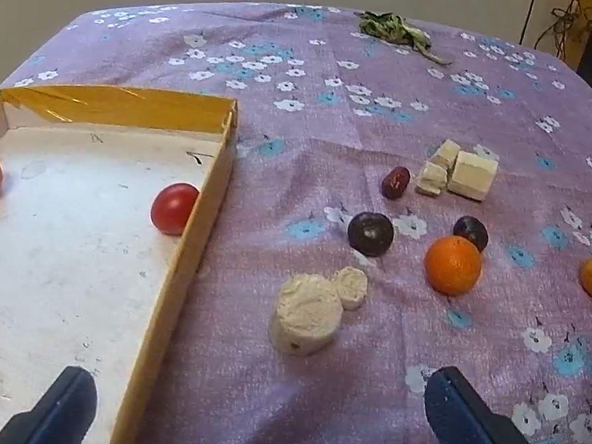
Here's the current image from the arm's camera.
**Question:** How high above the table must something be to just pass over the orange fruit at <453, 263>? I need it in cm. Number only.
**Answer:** 2.7

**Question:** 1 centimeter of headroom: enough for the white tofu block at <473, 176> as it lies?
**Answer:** nope

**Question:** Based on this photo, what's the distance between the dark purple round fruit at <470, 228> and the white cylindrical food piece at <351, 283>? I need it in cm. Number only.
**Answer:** 9.4

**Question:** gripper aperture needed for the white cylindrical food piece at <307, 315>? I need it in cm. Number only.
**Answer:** 3.1

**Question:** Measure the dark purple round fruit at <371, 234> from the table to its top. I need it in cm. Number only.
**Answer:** 1.8

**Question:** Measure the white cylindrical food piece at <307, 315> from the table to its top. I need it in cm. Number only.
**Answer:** 2.4

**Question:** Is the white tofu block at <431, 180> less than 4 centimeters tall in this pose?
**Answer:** yep

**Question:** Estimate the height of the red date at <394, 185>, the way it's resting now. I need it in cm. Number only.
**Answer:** 1.6

